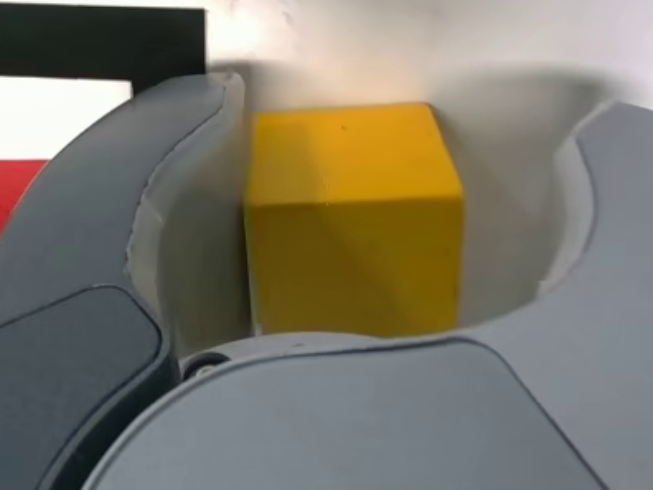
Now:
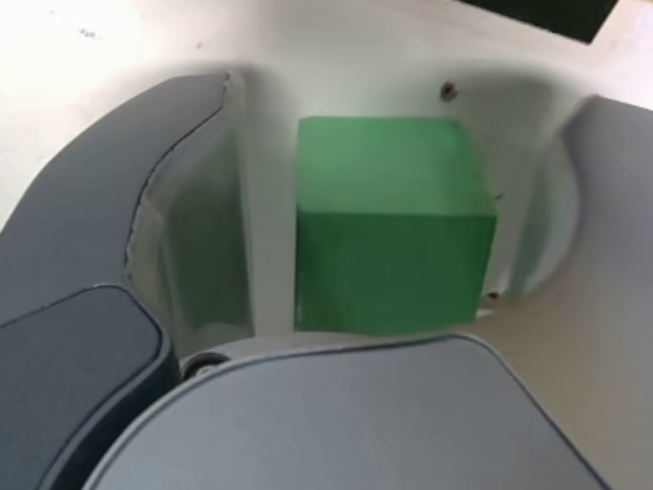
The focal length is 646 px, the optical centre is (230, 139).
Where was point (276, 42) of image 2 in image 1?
hidden
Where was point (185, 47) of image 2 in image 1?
out of view
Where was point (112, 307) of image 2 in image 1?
on the gripper
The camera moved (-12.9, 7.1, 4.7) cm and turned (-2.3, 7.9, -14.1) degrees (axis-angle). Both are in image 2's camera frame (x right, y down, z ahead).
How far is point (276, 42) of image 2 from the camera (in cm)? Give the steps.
Same point in image 1: hidden, so can't triangulate
Depth ≈ 15.2 cm
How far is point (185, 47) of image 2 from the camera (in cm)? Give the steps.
Same point in image 1: out of view, so can't triangulate
Depth ≈ 15.5 cm
